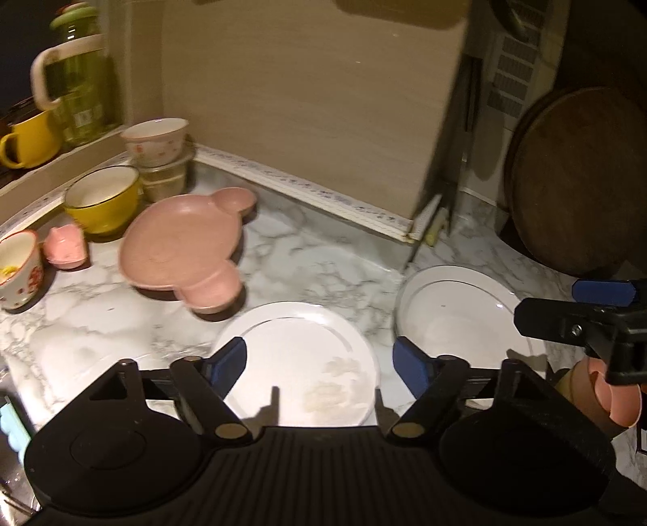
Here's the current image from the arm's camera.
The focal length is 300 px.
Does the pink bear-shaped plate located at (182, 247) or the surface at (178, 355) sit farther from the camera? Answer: The pink bear-shaped plate located at (182, 247).
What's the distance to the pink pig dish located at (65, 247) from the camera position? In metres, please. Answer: 0.337 metres.
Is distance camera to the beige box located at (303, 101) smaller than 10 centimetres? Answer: No.
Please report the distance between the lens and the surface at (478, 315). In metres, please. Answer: 0.363 metres.
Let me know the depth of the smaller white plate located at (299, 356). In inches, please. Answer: 11.7 inches.
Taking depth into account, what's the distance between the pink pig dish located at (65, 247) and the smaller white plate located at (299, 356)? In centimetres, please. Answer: 38.5 centimetres.
